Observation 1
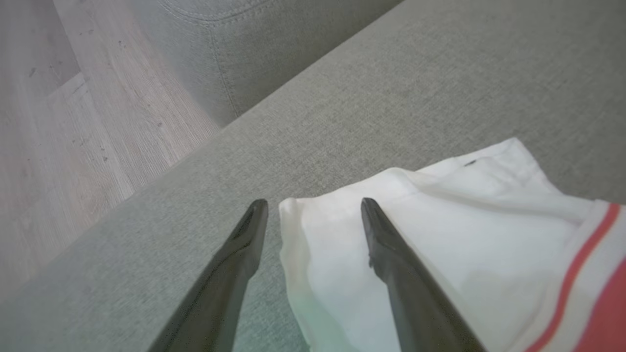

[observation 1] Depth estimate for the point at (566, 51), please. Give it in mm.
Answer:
139
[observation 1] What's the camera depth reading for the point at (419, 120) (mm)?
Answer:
138
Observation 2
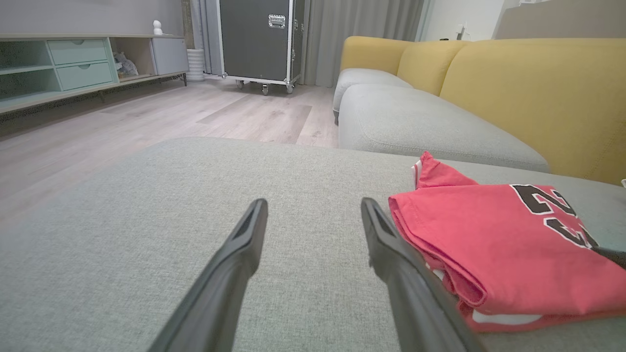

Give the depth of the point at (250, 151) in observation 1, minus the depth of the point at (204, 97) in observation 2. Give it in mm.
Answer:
-2123
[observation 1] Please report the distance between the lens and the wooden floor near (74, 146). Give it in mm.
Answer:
609
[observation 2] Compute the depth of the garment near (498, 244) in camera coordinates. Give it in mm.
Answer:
198
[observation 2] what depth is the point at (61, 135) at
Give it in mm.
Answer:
1276
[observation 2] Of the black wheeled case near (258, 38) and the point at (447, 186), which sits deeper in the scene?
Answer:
black wheeled case near (258, 38)
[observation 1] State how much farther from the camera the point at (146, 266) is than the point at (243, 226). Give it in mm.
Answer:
48
